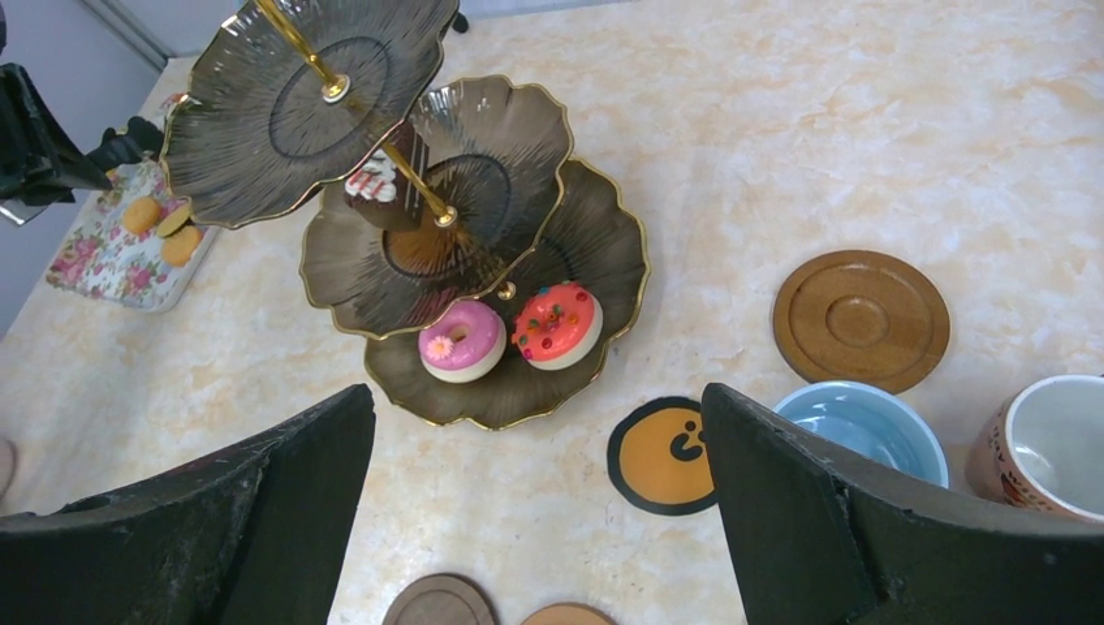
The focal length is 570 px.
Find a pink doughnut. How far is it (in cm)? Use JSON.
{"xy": [461, 344], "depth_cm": 42.8}
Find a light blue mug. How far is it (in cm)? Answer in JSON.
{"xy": [845, 410], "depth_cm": 32.8}
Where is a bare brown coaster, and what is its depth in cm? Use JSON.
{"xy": [861, 309], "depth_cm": 39.3}
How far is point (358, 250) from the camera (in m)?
0.386
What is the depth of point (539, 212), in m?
0.322
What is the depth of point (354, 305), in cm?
35.1
